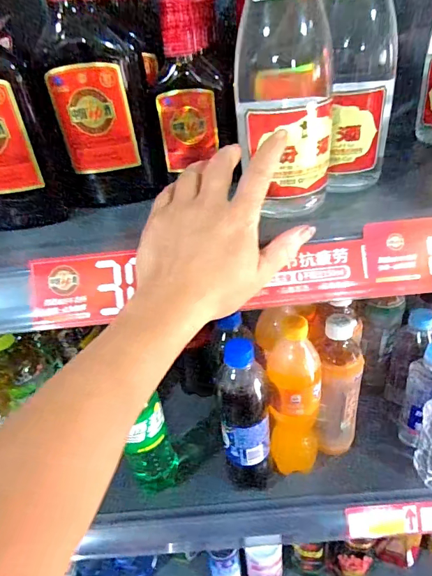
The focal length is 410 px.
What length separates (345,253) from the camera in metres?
0.30

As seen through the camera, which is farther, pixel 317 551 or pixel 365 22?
pixel 317 551

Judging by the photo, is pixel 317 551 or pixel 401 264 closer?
pixel 401 264

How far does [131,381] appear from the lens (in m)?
0.25

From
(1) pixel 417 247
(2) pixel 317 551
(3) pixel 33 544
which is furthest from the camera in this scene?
(2) pixel 317 551

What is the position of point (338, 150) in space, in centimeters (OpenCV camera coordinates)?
(10.5, -11.8, 35.5)

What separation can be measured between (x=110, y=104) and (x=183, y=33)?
3.38 inches

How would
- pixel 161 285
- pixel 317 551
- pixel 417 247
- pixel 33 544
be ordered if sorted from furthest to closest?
1. pixel 317 551
2. pixel 417 247
3. pixel 161 285
4. pixel 33 544

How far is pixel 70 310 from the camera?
0.995 feet

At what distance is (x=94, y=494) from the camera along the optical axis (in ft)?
0.77

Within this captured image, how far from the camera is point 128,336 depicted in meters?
0.25

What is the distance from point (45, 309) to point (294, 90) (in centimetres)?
24.5

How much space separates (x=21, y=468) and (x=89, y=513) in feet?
0.18

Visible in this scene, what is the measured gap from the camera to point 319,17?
291 millimetres

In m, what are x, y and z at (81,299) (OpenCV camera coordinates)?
(-0.099, 0.009, 0.304)

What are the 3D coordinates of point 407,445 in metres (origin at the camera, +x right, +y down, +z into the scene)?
(0.270, 0.222, 0.559)

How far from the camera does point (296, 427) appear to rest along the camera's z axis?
521mm

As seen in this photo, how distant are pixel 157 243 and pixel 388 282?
0.17 meters

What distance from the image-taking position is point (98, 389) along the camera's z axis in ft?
0.77

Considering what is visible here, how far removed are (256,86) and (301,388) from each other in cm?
31.0

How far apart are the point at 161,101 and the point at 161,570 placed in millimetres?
799

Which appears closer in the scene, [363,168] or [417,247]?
[417,247]

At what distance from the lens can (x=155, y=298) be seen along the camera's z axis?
26.4 centimetres
